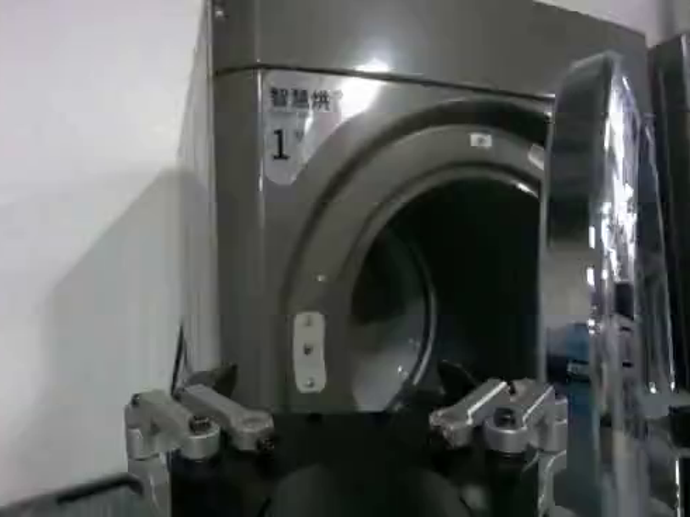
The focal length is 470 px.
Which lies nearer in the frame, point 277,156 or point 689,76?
point 277,156

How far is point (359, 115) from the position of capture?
1.759ft

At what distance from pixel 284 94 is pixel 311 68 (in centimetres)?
4.6

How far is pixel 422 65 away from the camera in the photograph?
0.575m

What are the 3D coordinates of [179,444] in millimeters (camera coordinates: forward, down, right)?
(137, 57, -51)

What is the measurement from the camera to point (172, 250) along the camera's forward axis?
1.177 meters

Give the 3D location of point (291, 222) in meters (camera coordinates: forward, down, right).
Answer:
(0.501, -0.039, -0.059)

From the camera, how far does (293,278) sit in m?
0.501

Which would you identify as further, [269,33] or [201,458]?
[269,33]

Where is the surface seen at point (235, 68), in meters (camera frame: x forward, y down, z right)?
(0.507, -0.210, -0.122)

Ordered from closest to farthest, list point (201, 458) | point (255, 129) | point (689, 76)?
point (201, 458) < point (255, 129) < point (689, 76)

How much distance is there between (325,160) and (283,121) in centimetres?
6.2

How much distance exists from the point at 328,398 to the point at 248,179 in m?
0.255

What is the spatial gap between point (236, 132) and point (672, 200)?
747 millimetres

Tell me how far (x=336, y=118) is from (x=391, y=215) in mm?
129

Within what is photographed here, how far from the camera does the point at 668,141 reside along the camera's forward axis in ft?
2.656

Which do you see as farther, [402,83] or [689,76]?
[689,76]

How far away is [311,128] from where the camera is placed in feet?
1.689

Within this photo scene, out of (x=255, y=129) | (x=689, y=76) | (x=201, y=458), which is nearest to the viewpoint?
(x=201, y=458)

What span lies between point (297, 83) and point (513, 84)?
30.4 centimetres

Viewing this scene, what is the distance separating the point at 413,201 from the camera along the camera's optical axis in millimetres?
577

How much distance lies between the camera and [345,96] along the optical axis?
0.531 meters

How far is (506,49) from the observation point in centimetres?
63.0
